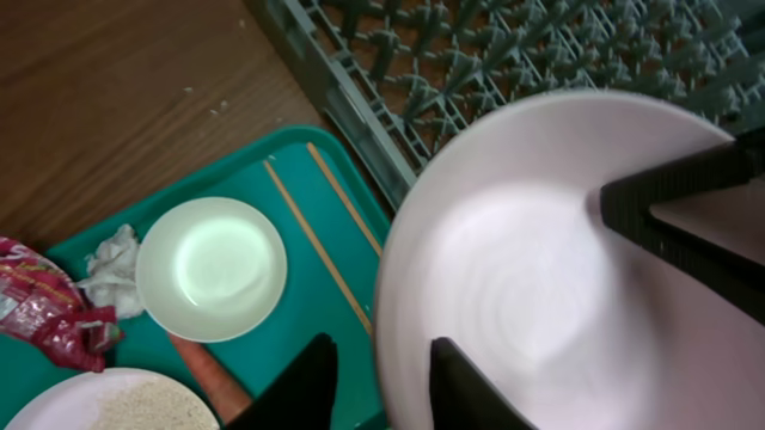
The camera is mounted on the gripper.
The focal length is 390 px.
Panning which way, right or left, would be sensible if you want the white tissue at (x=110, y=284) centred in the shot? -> left
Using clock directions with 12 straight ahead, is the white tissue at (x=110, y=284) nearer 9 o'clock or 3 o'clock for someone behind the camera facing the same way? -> 9 o'clock
